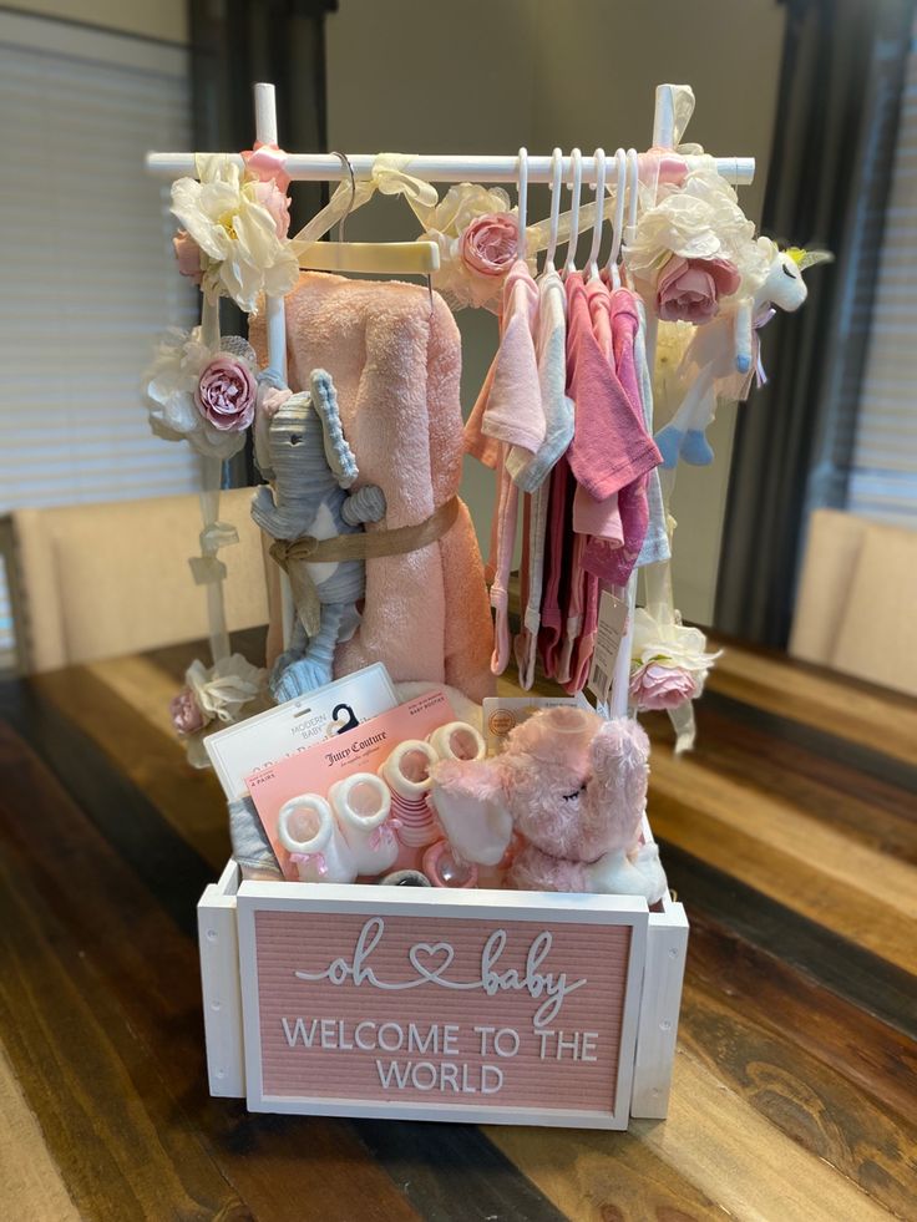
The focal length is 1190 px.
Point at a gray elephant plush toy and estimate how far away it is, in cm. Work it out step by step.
Position in the image: (307, 521)
Edges: (312, 374), (314, 688)
Apparent size = √((314 − 312)² + (688 − 374)²) = 314 px
Physical size ≈ 28.9 cm
Depth = focal length × physical size / apparent size = 1190 × 28.9 / 314 = 109.5 cm
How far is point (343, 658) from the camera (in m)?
1.163
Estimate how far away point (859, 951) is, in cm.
122.1
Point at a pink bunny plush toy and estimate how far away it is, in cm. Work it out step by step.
Position in the image: (556, 805)
Edges: (434, 780), (641, 822)
Apparent size = √((641 − 434)² + (822 − 780)²) = 211 px
Physical size ≈ 17.6 cm
Depth = focal length × physical size / apparent size = 1190 × 17.6 / 211 = 99.3 cm
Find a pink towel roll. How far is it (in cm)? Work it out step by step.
Position in the image: (404, 462)
Edges: (359, 283), (471, 698)
Apparent size = √((471 − 359)² + (698 − 283)²) = 430 px
Physical size ≈ 39.3 cm
Depth = focal length × physical size / apparent size = 1190 × 39.3 / 430 = 108.8 cm
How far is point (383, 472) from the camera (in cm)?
108.2
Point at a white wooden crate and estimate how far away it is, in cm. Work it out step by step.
Position in the image: (434, 1003)
Edges: (202, 984), (677, 1018)
Apparent size = √((677 − 202)² + (1018 − 984)²) = 476 px
Physical size ≈ 39.8 cm
Depth = focal length × physical size / apparent size = 1190 × 39.8 / 476 = 99.5 cm
